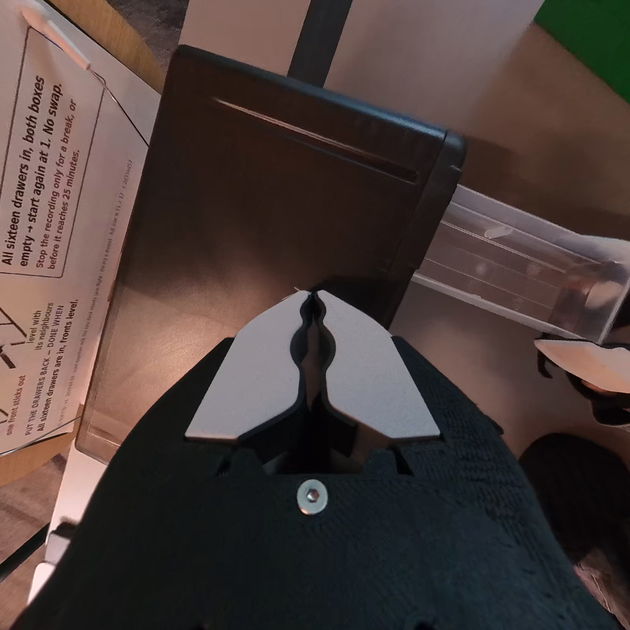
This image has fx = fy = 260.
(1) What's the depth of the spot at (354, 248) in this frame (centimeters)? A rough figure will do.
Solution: 14 cm, roughly.
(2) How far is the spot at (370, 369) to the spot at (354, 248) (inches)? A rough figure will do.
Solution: Straight line: 3 in.
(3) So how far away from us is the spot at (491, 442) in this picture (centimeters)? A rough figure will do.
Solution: 6 cm from the camera.
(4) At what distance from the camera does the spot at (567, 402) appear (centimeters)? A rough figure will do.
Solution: I'd estimate 34 cm.
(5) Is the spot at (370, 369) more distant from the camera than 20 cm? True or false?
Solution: false
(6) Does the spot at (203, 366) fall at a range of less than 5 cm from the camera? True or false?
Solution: false
